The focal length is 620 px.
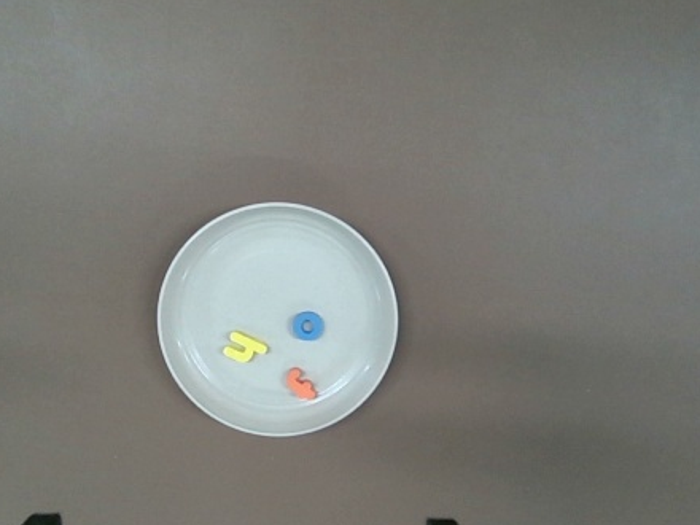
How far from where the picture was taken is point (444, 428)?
1.802ft

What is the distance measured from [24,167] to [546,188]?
0.434 m

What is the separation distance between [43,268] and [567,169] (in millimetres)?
448

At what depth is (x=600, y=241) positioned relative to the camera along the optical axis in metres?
0.535

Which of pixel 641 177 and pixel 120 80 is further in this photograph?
pixel 641 177

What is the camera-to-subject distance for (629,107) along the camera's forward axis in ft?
1.711

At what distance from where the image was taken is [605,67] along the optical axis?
51.6 centimetres

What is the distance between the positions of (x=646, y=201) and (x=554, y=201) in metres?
0.075

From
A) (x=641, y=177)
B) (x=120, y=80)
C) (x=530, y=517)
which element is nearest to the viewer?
(x=120, y=80)

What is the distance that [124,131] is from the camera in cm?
50.1

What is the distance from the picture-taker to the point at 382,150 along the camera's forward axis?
1.689 feet

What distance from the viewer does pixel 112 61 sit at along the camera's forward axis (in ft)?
1.617

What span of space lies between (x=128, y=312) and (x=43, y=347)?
8.5 centimetres

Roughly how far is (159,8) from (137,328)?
0.865 feet

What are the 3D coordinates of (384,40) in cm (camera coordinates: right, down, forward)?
(2.6, -17.4, 50.4)

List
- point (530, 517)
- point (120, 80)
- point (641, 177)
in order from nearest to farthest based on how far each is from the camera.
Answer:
point (120, 80) < point (641, 177) < point (530, 517)

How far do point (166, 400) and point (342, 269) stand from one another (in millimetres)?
197

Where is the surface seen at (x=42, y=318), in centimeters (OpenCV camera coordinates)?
(-27.2, 5.0, 51.7)

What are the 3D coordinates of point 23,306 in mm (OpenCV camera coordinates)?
(-288, 38, 515)

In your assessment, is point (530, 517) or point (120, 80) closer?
point (120, 80)

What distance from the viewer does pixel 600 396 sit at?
55.3cm

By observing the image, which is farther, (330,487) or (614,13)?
(330,487)

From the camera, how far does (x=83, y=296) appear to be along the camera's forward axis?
1.694ft
